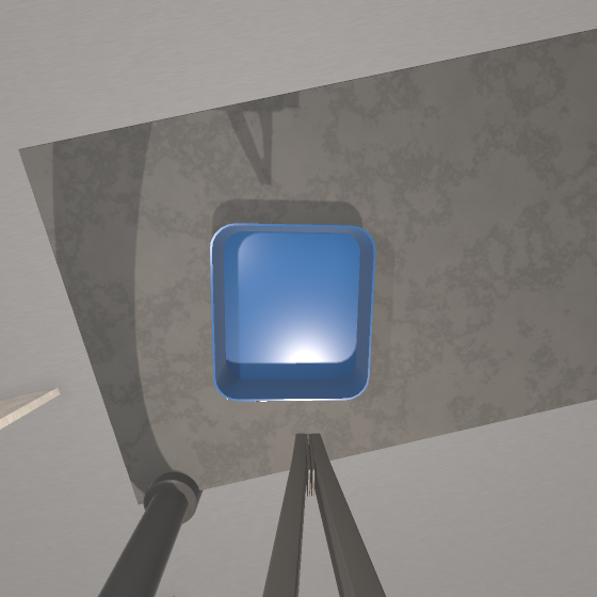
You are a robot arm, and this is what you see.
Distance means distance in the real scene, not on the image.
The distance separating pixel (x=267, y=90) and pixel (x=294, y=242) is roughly 1101 mm.
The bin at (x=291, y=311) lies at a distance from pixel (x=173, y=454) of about 325 mm.
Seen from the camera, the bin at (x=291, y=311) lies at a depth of 453 mm.
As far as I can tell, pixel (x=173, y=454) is 480 mm from the camera.
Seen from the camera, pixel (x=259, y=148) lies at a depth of 420 mm.
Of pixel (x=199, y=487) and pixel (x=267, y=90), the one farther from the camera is pixel (x=267, y=90).
